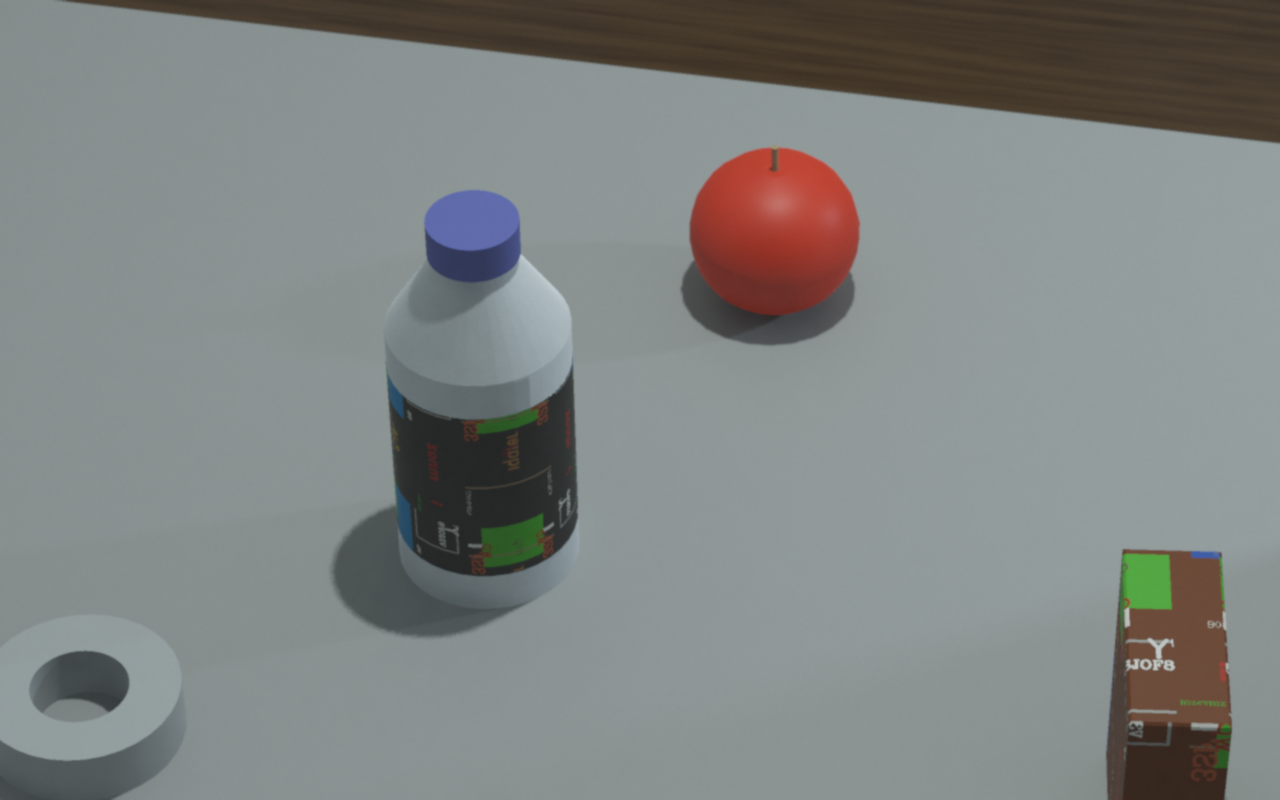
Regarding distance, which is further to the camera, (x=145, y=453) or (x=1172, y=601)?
(x=145, y=453)

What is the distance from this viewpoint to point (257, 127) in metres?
1.625

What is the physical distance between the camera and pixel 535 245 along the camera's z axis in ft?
5.153

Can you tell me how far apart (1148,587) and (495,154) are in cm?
39.9

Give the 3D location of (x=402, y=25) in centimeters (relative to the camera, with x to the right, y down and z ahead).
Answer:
(-15.4, -24.3, 281.3)

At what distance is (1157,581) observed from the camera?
51.37 inches

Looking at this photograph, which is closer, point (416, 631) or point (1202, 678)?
point (1202, 678)

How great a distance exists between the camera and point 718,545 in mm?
1451

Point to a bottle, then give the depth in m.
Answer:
(482,413), 1.373 m

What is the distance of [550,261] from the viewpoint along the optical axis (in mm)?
1564

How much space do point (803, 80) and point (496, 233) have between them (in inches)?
56.08

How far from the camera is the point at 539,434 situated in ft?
4.555

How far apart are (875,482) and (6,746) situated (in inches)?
12.26

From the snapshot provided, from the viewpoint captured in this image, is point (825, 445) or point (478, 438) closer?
point (478, 438)

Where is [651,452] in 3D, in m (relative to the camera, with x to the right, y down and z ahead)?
(0.004, 0.018, 1.487)

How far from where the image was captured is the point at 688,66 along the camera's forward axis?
2.775 meters

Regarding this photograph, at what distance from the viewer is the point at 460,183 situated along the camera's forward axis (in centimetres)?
159.8

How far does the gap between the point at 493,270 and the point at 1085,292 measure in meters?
0.280
